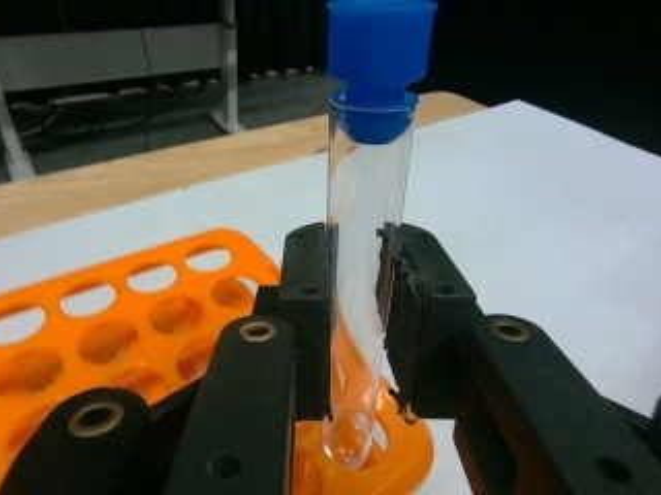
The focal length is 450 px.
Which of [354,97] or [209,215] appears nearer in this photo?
[354,97]

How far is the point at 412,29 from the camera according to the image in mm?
54

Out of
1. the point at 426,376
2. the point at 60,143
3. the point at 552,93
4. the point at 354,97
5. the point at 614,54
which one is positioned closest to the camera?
the point at 354,97

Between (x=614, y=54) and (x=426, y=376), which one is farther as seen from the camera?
(x=614, y=54)

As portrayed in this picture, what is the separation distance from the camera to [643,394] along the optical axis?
0.207 m

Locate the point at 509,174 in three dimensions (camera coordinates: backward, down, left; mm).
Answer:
(-366, -59, -144)

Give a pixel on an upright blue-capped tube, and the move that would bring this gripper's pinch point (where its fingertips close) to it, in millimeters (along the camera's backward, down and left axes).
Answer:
[362,217], offset (45, -12, 1)

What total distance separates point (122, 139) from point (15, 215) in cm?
151.9

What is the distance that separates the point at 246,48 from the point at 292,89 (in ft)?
0.937

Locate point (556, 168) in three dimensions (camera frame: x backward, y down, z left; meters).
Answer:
(-0.385, -0.067, -0.191)

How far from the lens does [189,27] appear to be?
1.510 metres

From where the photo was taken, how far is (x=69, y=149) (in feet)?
5.078

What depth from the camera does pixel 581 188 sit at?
36.0 cm

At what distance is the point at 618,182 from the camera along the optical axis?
0.377 m

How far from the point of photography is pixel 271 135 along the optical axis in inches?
16.60

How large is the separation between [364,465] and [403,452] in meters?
0.011

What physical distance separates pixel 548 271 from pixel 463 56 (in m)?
1.032

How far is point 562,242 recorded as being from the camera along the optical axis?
0.974 feet
